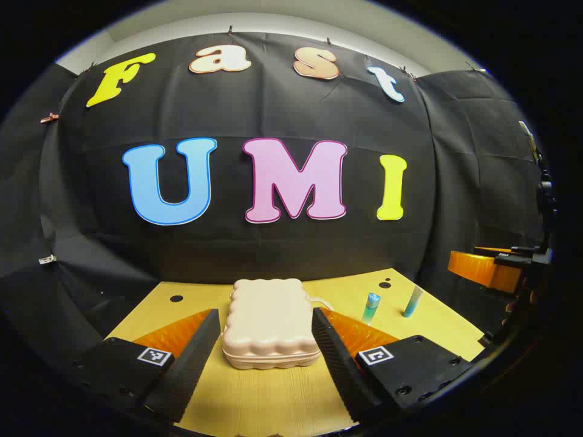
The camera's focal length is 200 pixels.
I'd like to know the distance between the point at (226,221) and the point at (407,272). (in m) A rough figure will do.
around 0.98 m

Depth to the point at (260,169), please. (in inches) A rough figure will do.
around 24 in

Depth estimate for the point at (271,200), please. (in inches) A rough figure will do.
around 25 in

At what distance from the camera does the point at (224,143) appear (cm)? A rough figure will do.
around 57 cm

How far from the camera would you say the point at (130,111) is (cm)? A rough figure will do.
around 44 cm

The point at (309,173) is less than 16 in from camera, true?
no

